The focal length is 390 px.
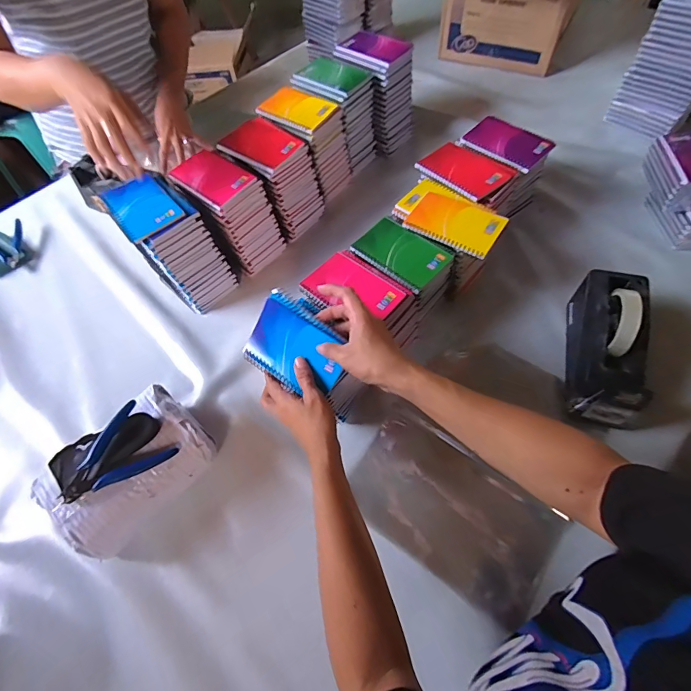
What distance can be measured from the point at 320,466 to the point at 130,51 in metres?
0.889

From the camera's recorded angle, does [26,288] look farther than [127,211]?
Yes

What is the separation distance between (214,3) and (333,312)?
2386 millimetres

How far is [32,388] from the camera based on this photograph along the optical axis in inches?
25.57

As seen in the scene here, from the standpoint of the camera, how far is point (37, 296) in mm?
733

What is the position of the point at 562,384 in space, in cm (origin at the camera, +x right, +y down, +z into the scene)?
(31.5, 5.6, 57.1)

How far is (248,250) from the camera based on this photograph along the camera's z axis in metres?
0.689

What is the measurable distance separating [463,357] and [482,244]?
0.558 ft

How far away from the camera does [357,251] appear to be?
0.580 metres

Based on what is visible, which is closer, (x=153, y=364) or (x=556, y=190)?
(x=153, y=364)

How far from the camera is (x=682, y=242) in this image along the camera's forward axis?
25.37 inches

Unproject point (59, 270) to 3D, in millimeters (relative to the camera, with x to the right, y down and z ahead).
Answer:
(-557, -146, 767)

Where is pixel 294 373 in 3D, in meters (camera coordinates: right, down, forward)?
(-0.061, 0.033, 0.473)

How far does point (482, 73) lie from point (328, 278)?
0.810m

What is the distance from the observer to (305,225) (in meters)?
0.770

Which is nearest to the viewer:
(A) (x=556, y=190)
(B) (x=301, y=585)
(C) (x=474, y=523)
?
(B) (x=301, y=585)

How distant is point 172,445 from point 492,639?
1.391ft

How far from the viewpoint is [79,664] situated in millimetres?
453

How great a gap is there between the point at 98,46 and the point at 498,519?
1063mm

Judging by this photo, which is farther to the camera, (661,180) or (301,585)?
(661,180)

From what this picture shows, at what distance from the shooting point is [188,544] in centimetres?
50.6

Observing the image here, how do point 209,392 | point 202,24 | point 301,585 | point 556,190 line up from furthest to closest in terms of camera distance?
point 202,24 → point 556,190 → point 209,392 → point 301,585

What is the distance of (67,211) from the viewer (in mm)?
843
